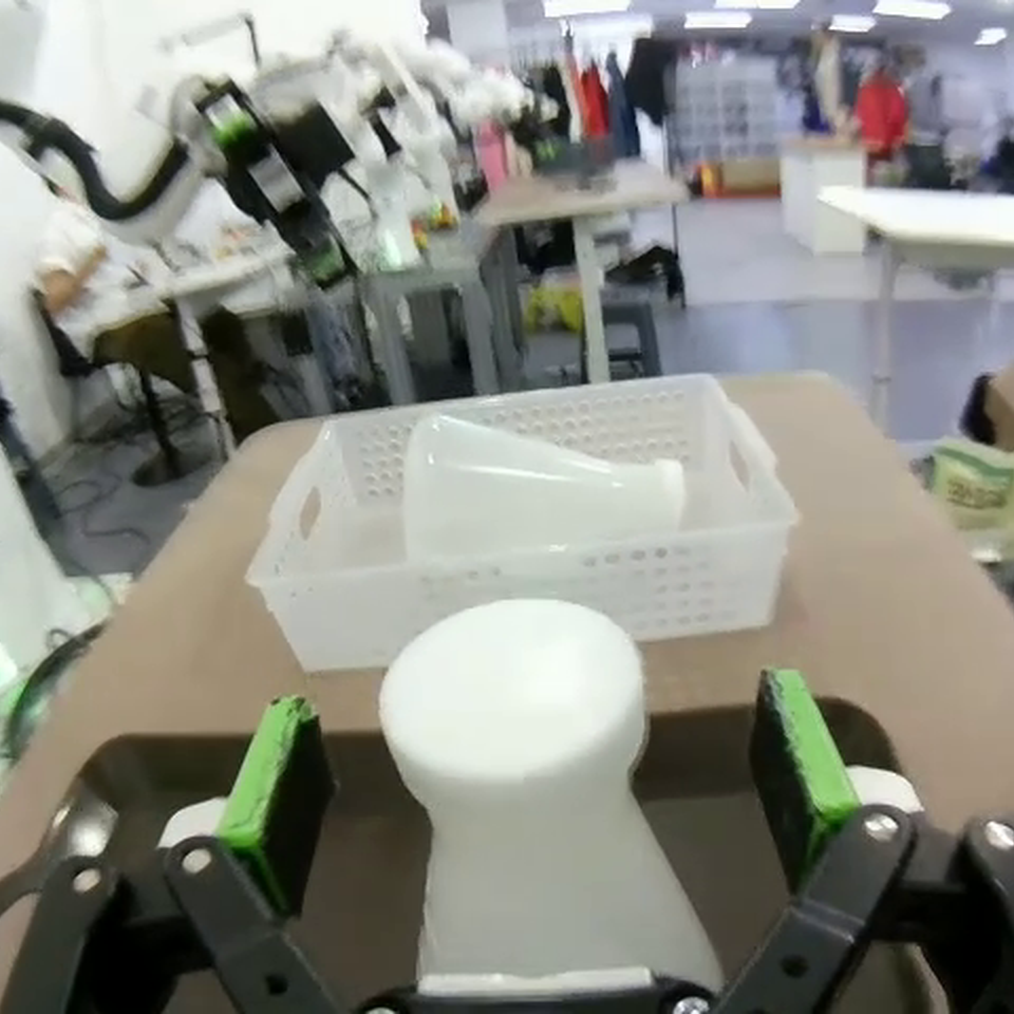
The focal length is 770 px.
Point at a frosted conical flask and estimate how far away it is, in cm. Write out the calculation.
Position in the image: (484, 491)
Endpoints: (404, 485), (683, 485)
Size in the image = 683 - 404 = 279 px
True size ≈ 16.6 cm
Distance from the camera = focal length · true size / size in the image = 770 · 16.6 / 279 = 45.8 cm
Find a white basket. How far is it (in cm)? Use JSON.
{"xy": [347, 601], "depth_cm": 38.5}
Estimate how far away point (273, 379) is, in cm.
281.2
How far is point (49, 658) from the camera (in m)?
0.648
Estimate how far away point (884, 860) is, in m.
0.082
